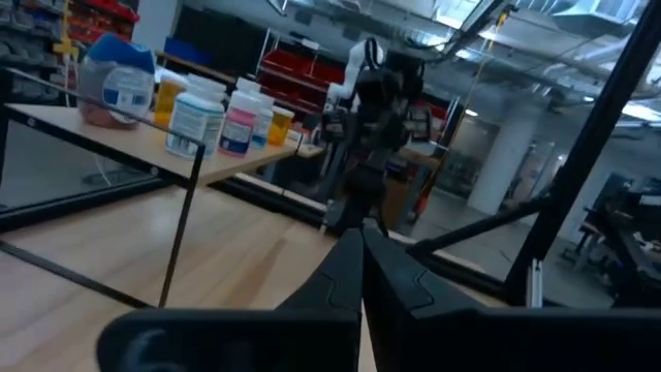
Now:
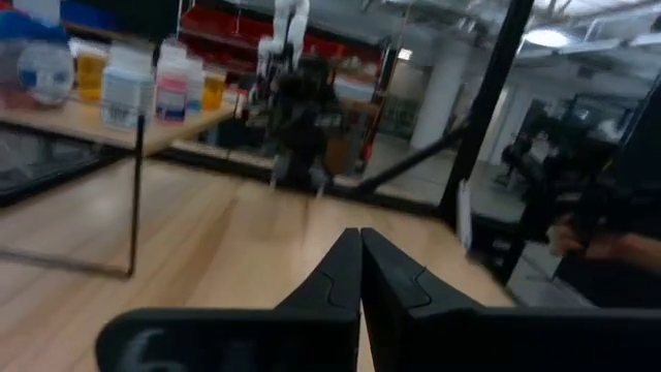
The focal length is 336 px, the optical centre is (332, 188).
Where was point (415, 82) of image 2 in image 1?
[478, 140]
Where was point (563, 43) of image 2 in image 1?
[653, 117]
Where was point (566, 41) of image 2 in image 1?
[656, 115]
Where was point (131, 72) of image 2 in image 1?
[203, 101]
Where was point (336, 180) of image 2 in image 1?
[390, 234]
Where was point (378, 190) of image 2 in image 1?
[437, 254]
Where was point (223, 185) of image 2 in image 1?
[273, 222]
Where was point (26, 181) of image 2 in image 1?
[90, 192]
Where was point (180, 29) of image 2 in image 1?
[259, 67]
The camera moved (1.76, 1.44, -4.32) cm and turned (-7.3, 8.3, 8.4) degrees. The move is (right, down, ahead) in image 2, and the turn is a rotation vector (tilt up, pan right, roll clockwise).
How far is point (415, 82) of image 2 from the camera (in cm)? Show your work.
Match in image 1: (478, 140)
Lens distortion: small
Without the rotation = (478, 140) rotated by (7.3, -8.3, -8.4) degrees = (415, 82)
Parallax in x = 415 − 415 = 0 px, too small to triangulate
Estimated depth ≈ 436.0 cm
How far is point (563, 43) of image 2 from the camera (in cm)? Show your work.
Match in image 1: (653, 117)
Lens distortion: small
Without the rotation = (653, 117) rotated by (7.3, -8.3, -8.4) degrees = (566, 42)
Parallax in x = 566 − 563 = 3 px, too small to triangulate
Estimated depth ≈ 399.1 cm
